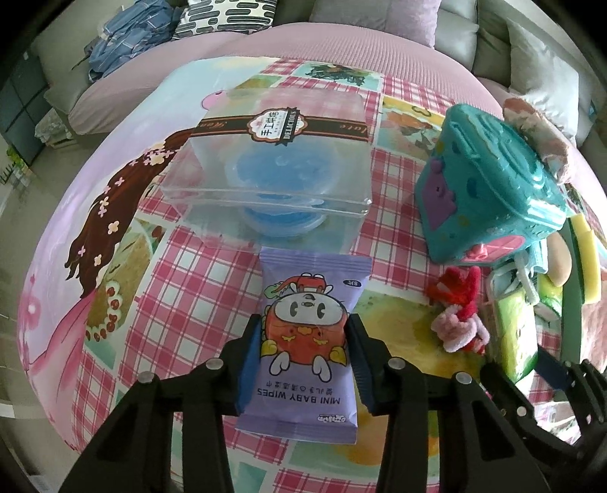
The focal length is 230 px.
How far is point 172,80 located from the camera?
260 mm

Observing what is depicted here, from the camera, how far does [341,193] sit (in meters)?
0.098

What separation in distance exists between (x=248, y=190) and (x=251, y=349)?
0.068 metres

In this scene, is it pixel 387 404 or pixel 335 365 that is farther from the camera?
pixel 335 365

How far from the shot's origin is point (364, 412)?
0.357 feet

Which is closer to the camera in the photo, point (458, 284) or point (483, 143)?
point (483, 143)

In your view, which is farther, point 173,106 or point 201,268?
point 173,106

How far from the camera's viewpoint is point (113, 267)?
14.0 cm

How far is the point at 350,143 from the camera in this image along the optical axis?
10.1 cm

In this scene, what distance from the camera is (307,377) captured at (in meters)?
0.099

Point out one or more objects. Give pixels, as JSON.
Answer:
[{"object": "clear plastic box", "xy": [281, 167]}]

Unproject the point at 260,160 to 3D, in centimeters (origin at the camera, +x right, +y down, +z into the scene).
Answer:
(-1.9, -4.6, 9.8)

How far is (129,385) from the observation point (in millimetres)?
109

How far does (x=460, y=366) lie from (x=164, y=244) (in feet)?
0.731

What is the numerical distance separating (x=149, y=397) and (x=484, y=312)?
0.190m

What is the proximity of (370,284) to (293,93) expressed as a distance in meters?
0.132

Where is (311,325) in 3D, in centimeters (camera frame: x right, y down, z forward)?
(0.4, 3.0, 10.8)

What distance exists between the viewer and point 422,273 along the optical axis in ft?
0.465
